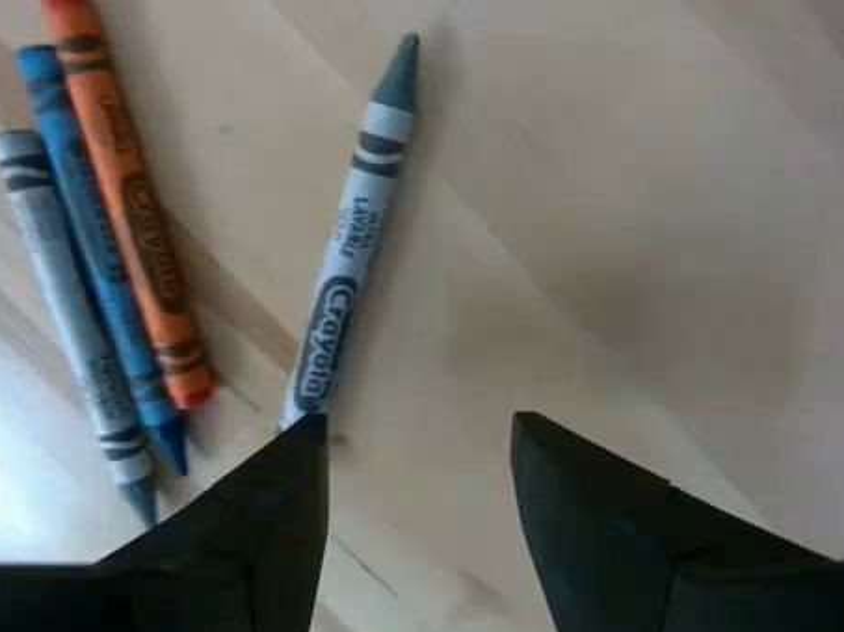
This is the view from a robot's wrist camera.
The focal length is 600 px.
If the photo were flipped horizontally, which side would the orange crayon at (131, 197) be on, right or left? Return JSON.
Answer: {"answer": "right"}
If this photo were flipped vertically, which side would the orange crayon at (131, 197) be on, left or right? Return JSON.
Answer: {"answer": "left"}
